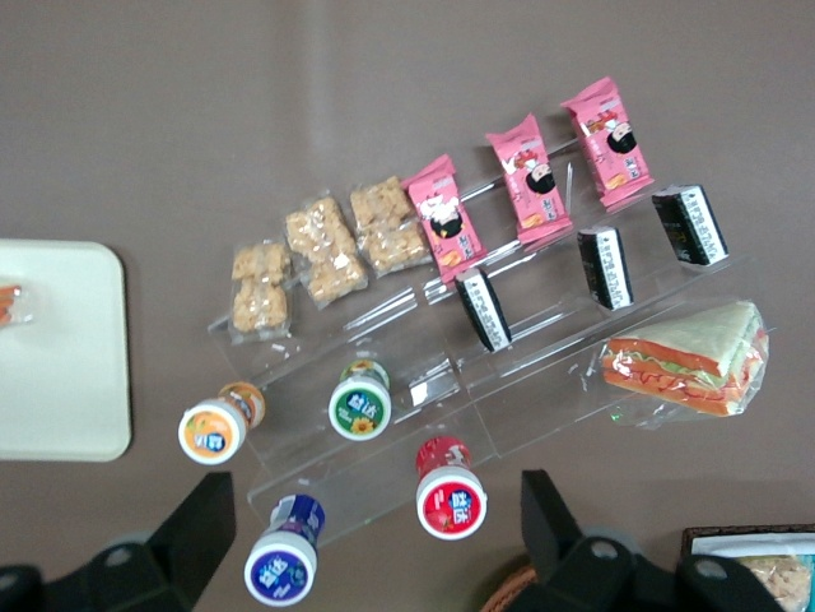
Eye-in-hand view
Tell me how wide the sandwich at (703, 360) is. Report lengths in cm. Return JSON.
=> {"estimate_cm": 12.0}
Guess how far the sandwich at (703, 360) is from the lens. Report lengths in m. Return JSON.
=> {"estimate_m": 0.356}
